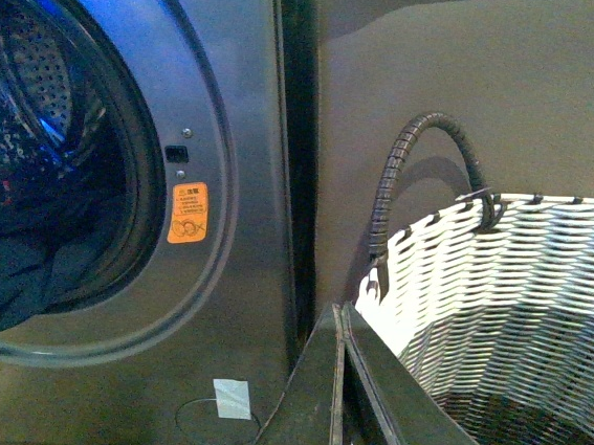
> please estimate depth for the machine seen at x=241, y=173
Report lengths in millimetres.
340 millimetres.
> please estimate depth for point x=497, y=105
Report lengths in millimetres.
310 millimetres.
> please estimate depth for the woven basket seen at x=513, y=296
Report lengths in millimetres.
398 millimetres.
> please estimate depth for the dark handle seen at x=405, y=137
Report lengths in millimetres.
253 millimetres.
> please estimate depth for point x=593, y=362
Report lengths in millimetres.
413 millimetres.
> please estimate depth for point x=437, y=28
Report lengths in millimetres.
288 millimetres.
